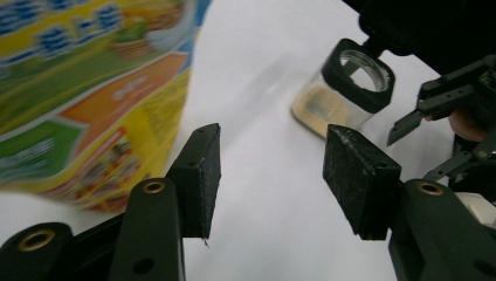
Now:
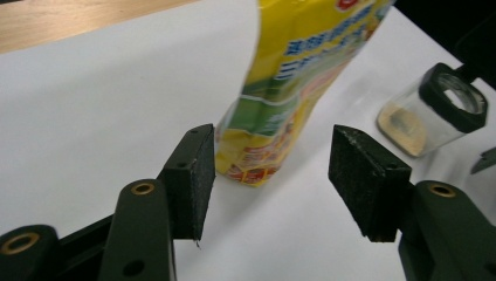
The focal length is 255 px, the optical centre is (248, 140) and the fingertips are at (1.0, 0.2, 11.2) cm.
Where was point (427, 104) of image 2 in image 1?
[333, 88]
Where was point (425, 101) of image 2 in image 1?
[329, 85]
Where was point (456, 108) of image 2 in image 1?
[360, 88]
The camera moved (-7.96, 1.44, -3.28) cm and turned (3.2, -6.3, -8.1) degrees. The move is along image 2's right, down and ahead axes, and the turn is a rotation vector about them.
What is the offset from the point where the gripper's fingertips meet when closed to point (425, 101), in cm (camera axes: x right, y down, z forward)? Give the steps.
Match in image 1: (329, 85)
Lens distortion: small
Without the rotation = (329, 85) rotated by (-3.2, 6.3, 8.1) degrees = (366, 112)
Disparity in x = 366 - 425 = -59 px
Pixels from centre = 366 - 248 = 118 px
Depth = (focal length * move right - pixels from centre * move ahead) / disparity = (255 * (-7.96) - 118 * (-3.28)) / (-59) = (-2029.8 - (-387.04)) / (-59) = -1642.76 / (-59) = 27.8 cm
Right of the camera: about 19.5 cm
Down from the camera: about -4.3 cm
From the fingertips = (right, down, depth) - fingertips = (19.5, -4.3, 27.8) - (1.0, 0.2, 11.2) = (18.5, -4.5, 16.6) cm
Between the fingers? no
